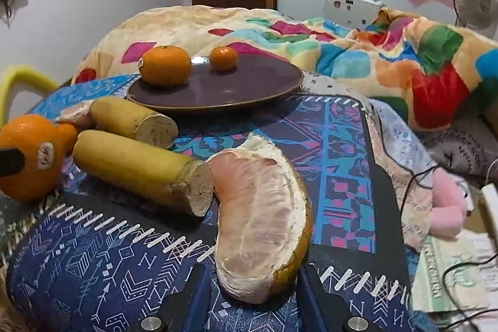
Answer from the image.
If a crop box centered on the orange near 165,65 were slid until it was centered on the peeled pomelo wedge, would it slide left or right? Right
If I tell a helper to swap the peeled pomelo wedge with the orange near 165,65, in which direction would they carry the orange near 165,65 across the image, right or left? Right
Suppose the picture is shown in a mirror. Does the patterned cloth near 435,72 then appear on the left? Yes
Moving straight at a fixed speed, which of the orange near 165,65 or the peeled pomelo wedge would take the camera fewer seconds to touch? The peeled pomelo wedge
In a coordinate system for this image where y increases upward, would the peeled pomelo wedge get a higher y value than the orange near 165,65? No
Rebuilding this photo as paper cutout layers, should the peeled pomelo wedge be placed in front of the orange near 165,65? Yes
